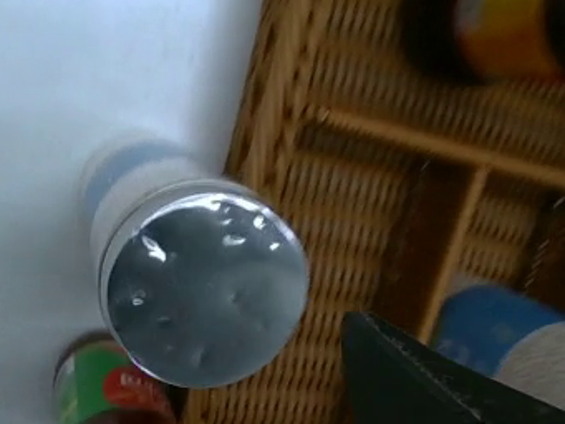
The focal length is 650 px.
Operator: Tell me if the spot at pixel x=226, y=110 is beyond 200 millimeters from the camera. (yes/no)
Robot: yes
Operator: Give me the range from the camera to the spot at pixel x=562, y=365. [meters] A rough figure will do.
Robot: 0.26
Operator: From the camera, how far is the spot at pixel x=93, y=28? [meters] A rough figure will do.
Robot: 0.29
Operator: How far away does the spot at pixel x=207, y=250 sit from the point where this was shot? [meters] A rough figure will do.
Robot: 0.17
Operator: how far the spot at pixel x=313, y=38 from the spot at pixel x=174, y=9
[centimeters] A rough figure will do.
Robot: 8
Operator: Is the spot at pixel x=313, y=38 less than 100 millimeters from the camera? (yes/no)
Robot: no
